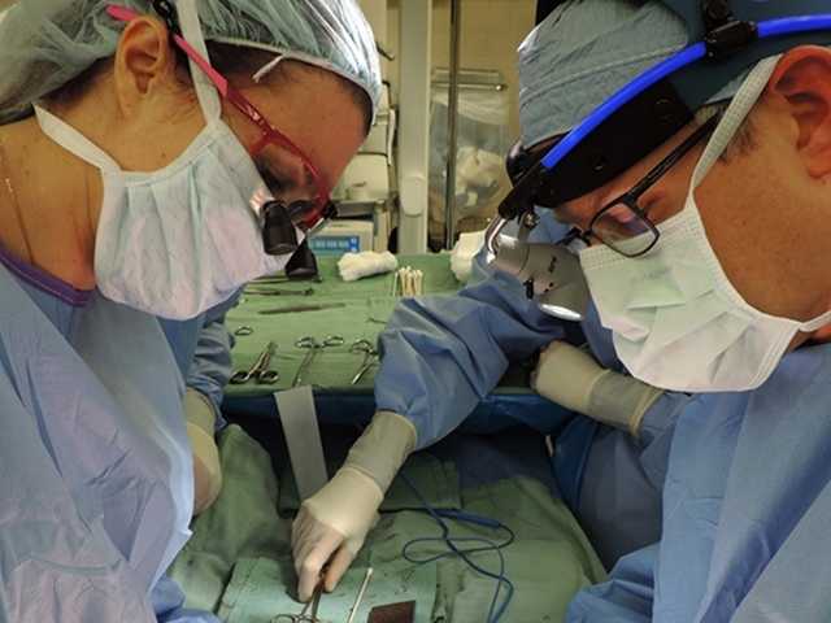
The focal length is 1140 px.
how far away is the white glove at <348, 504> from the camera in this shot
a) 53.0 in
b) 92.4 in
a
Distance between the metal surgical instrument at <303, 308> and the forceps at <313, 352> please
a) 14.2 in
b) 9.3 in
b
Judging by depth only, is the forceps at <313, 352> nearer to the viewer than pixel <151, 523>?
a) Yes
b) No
b
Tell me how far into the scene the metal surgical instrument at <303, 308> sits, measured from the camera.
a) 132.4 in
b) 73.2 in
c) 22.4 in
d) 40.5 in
b
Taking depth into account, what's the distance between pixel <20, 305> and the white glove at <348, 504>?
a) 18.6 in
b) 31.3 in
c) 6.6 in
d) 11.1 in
a
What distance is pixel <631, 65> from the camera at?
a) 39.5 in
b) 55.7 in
a
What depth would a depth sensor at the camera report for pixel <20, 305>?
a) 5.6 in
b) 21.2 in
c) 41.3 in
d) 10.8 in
c
